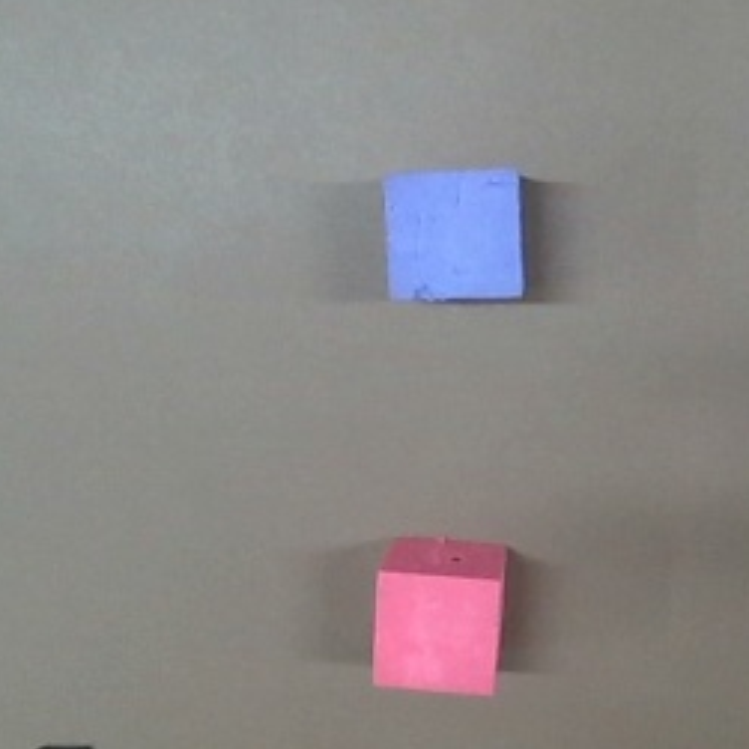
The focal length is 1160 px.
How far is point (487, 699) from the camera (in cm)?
62.2
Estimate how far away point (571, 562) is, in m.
0.610
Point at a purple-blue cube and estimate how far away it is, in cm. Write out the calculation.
Position in the image: (455, 234)
Opposite edges: (383, 239), (523, 234)
Apparent size = √((523 - 383)² + (239 - 234)²) = 140 px
Real size ≈ 6.4 cm
Depth = focal length × real size / apparent size = 1160 × 6.4 / 140 = 53.0 cm
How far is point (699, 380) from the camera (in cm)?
59.5
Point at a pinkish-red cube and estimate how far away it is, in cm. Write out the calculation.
Position in the image: (440, 616)
Opposite edges: (433, 689), (445, 538)
Apparent size = √((445 - 433)² + (689 - 538)²) = 151 px
Real size ≈ 7.7 cm
Depth = focal length × real size / apparent size = 1160 × 7.7 / 151 = 59.2 cm
